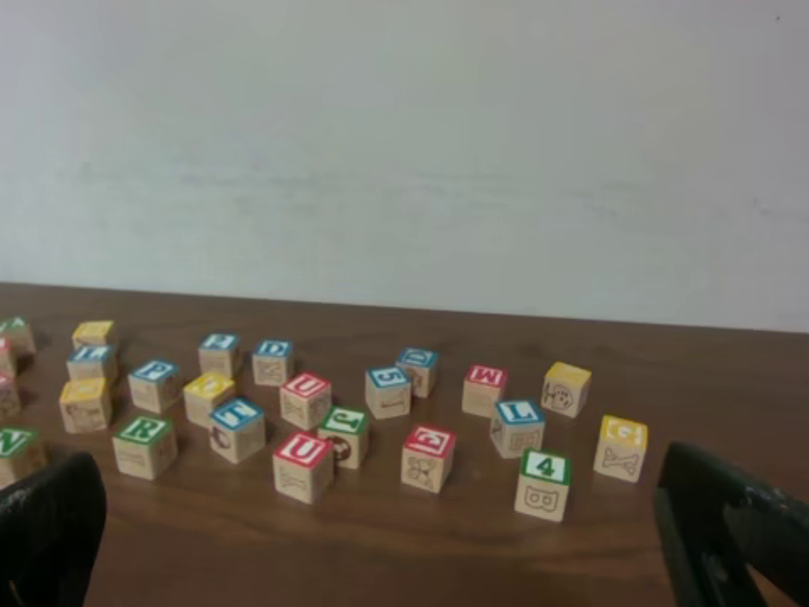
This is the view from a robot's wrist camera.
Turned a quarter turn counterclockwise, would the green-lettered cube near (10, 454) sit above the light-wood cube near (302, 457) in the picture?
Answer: No.
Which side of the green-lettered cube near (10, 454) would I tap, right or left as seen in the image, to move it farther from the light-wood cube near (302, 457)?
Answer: Right.
